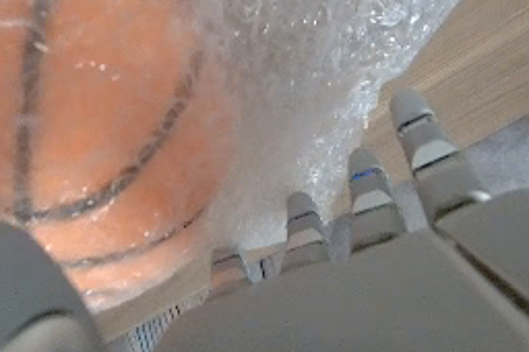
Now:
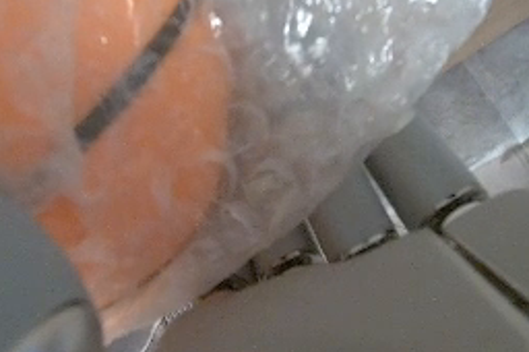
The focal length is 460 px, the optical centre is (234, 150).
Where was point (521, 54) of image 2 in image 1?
[481, 168]
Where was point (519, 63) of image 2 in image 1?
[479, 175]
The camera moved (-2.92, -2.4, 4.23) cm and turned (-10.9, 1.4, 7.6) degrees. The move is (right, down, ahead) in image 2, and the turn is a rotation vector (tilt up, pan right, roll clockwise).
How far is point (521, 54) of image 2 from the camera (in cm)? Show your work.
Same point in image 1: (481, 168)
Lens distortion: small, but non-square pixels can throw off triangulation
Depth ≈ 41.5 cm
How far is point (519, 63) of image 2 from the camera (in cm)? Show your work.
Same point in image 1: (479, 175)
Lens distortion: small, but non-square pixels can throw off triangulation
Depth ≈ 41.7 cm
